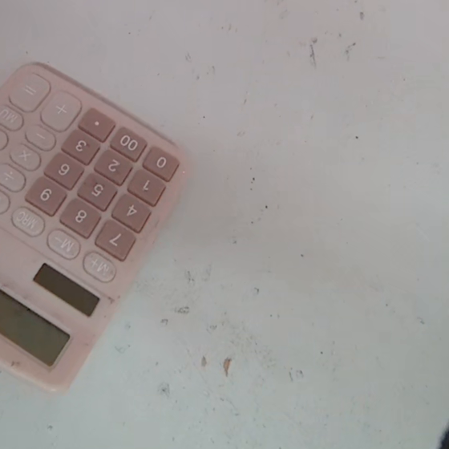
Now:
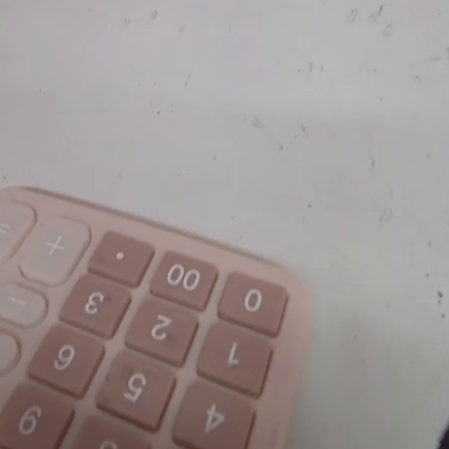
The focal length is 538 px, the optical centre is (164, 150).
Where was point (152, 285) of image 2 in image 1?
[112, 143]
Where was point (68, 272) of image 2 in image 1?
[67, 125]
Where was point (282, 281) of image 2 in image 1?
[178, 156]
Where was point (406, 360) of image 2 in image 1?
[227, 205]
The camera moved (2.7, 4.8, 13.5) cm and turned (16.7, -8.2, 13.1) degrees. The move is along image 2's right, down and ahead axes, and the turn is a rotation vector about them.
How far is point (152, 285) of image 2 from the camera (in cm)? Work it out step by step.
In image 1: (112, 143)
Lens distortion: small, but non-square pixels can throw off triangulation
Depth ≈ 16.3 cm
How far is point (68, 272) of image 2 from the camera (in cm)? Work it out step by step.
In image 1: (67, 125)
Lens distortion: small, but non-square pixels can throw off triangulation
Depth ≈ 16.9 cm
